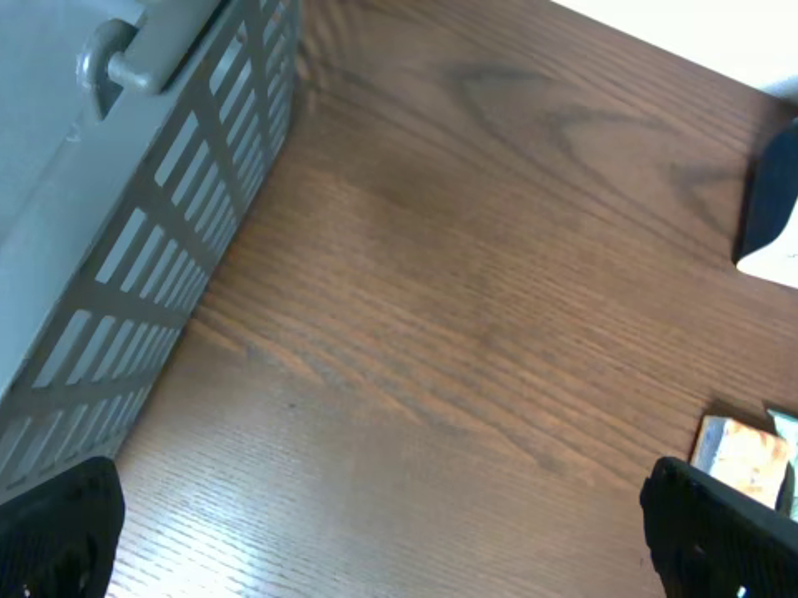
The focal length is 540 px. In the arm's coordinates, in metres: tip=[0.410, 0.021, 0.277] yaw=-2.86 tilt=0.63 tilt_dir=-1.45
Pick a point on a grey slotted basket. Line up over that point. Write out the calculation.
Grey slotted basket: pixel (14, 374)
Going straight down, the gripper lands at: (327, 415)
Gap right in the image ≈ -0.082 m
Gap up in the image ≈ 0.021 m
Image right, in the arm's axes = (cos(yaw), sin(yaw)) = (cos(-2.86), sin(-2.86)) = (-0.961, -0.278)
Image up, in the arm's axes = (-sin(yaw), cos(yaw)) = (0.278, -0.961)
Move = gap right · image right + gap up · image up = -0.082 · (-0.961, -0.278) + 0.021 · (0.278, -0.961) = (0.085, 0.003) m
Target = tip + move = (0.410, 0.021) + (0.085, 0.003) = (0.495, 0.024) m
Length of the move = √(0.085² + 0.003²) = 0.085 m
Lined up to begin with (within 0.02 m)? 0.085 ≥ 0.02, so no
